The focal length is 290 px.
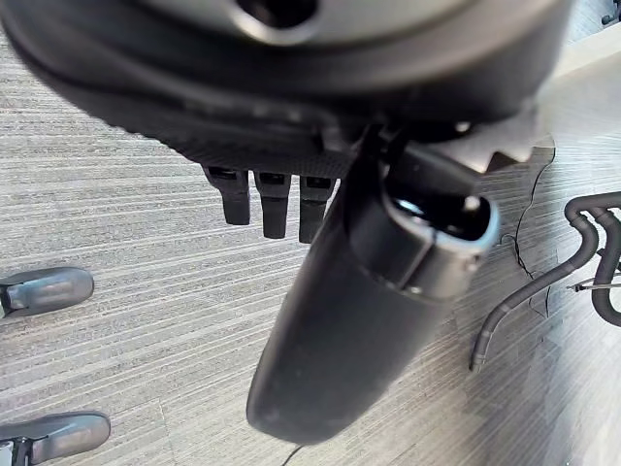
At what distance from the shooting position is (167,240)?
1.950 feet

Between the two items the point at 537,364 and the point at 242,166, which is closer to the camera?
the point at 242,166

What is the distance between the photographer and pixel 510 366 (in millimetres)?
1297

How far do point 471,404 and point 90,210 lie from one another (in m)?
1.323

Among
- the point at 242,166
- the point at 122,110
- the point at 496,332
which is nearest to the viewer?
the point at 122,110

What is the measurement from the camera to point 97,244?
0.538m

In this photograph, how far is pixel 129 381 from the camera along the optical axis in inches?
21.78

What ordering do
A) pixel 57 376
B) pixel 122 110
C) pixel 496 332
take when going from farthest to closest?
1. pixel 496 332
2. pixel 57 376
3. pixel 122 110

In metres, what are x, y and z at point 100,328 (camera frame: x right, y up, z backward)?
(-0.402, -0.152, -0.534)

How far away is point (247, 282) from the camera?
2.216 feet

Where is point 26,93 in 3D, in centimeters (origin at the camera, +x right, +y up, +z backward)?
(-51.0, 25.7, -50.1)

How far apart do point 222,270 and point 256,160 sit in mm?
607

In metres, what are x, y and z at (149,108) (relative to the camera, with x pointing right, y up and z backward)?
(-0.034, 0.026, -0.057)

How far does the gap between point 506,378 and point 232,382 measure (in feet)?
3.937

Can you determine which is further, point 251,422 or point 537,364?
point 537,364

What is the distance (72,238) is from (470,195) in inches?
25.97

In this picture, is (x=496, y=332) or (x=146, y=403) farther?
(x=496, y=332)

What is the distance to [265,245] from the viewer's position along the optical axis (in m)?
0.702

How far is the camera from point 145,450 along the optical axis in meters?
0.560

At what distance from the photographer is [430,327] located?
0.070 m

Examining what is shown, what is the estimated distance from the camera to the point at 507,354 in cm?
129.2

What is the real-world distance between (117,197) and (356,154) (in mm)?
635
